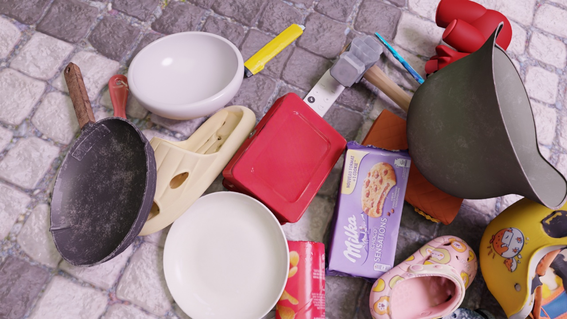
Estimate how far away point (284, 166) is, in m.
0.54
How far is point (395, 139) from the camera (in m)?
0.62
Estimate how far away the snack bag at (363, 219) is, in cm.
58.9
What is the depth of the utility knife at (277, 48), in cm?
72.1
